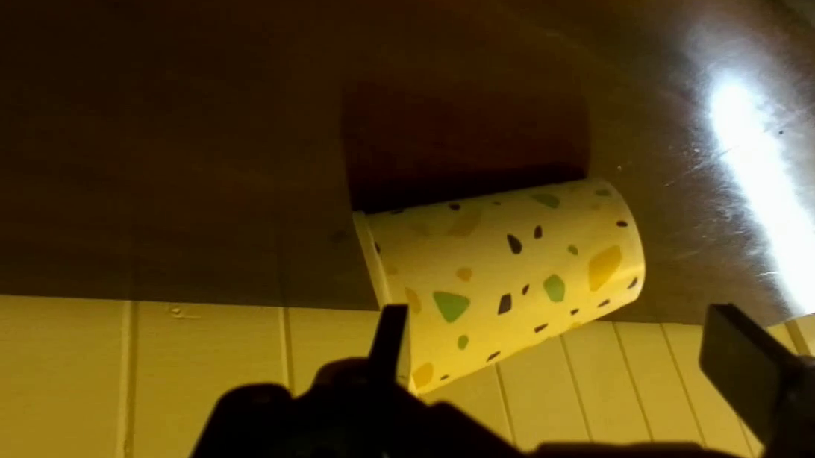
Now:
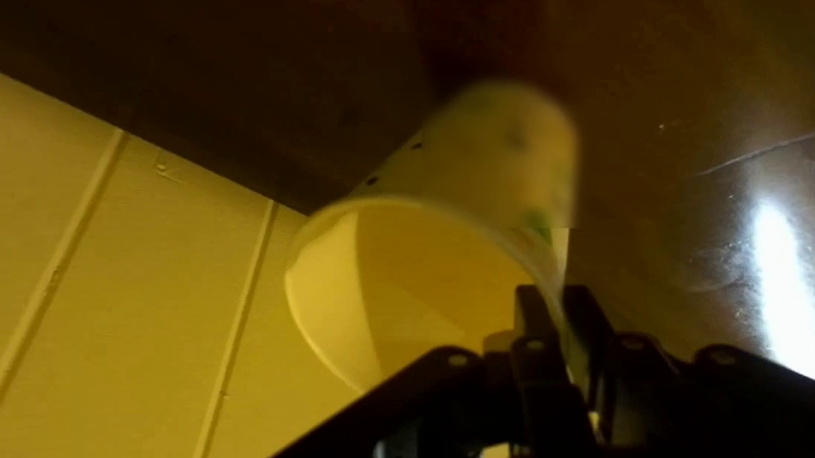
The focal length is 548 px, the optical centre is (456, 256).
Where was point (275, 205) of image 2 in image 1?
[285, 309]
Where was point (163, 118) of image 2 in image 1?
[167, 282]
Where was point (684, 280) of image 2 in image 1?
[669, 254]
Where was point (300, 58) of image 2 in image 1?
[280, 212]
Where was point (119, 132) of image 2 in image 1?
[127, 302]
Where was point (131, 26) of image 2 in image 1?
[121, 234]
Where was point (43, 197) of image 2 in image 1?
[86, 386]
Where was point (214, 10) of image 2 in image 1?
[194, 204]
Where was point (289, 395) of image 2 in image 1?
out of view
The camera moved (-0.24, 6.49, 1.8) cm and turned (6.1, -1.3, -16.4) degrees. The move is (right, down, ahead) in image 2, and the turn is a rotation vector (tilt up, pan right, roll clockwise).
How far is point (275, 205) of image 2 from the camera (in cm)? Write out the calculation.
In image 1: (285, 309)
Lens distortion: small
Corrected for the turn = (285, 309) rotated by (-6.1, 1.3, 16.4) degrees = (280, 318)
Disparity in y = 318 - 205 = 113 px
Pixels from centre = 318 - 256 = 62 px
Depth = (focal length * move down - pixels from centre * move ahead) / disparity = (548 * 6.49 - 62 * 1.8) / 113 = (3556.52 - 111.6) / 113 = 3444.92 / 113 = 30.5 cm
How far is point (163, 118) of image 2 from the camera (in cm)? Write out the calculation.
In image 1: (167, 282)
Lens distortion: small
Corrected for the turn = (167, 282) rotated by (-6.1, 1.3, 16.4) degrees = (178, 259)
Disparity in y = 259 - 118 = 141 px
Pixels from centre = 259 - 256 = 3 px
Depth = (focal length * move down - pixels from centre * move ahead) / disparity = (548 * 6.49 - 3 * 1.8) / 141 = (3556.52 - 5.4) / 141 = 3551.12 / 141 = 25.2 cm
